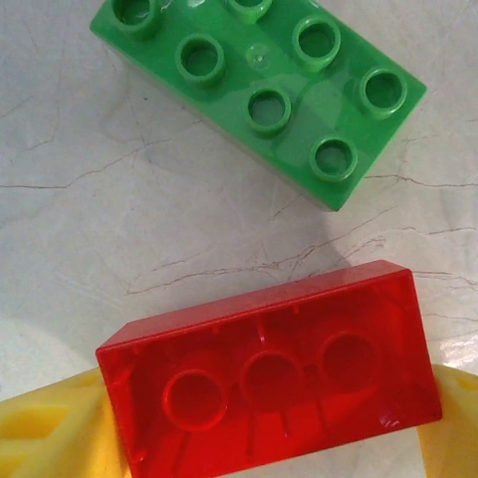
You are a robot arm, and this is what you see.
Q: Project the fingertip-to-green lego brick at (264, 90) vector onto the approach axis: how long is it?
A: The green lego brick at (264, 90): 12 mm.
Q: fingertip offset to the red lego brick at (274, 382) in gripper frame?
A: The fingertips need to go 1 mm to the left, 12 mm up and 10 mm back.
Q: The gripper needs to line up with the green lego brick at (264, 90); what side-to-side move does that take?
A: 3 mm to the left.
